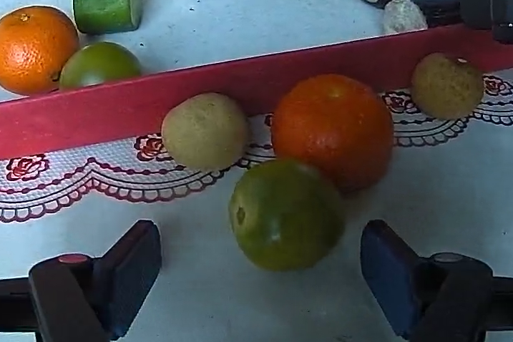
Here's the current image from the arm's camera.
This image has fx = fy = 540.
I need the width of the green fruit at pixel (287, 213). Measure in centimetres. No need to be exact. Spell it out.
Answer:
Three centimetres
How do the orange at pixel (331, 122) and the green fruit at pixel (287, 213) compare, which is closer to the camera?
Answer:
The green fruit
